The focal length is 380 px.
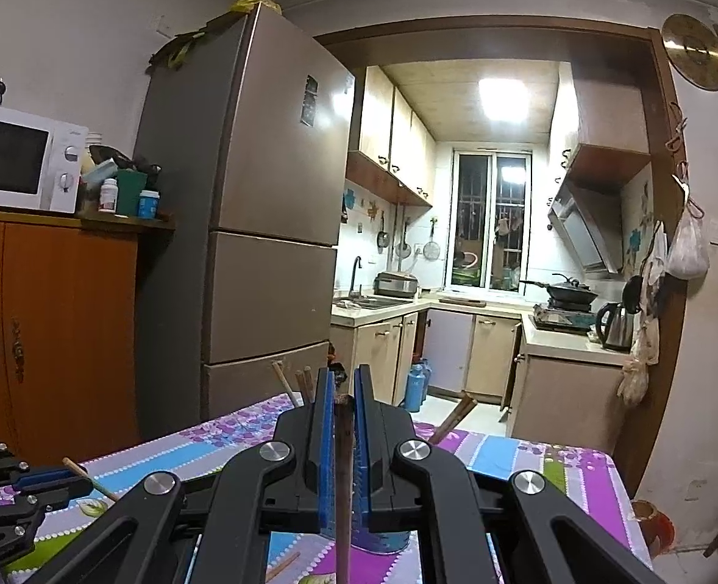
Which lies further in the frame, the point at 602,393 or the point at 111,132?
the point at 602,393

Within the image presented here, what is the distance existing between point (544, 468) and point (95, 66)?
1.722m

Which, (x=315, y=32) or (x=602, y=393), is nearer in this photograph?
(x=602, y=393)

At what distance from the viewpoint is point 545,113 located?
2.381 metres

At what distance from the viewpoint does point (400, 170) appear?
2558 millimetres

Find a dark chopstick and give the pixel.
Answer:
[341,520]

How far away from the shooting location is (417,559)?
1.152 ft

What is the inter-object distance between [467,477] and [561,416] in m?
1.642

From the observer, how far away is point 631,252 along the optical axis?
5.188 ft

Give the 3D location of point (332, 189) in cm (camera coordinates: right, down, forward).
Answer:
(-9.2, -36.0, 128.6)

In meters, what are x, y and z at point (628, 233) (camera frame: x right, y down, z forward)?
(1.485, -0.301, 1.662)

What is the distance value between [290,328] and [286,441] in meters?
1.104

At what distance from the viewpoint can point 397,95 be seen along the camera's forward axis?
238.5 cm

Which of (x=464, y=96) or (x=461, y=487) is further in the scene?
(x=464, y=96)

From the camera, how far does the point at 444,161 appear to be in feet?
11.307

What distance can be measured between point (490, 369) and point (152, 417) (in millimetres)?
2524

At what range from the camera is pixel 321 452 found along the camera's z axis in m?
0.083

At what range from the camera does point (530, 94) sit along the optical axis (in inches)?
84.62
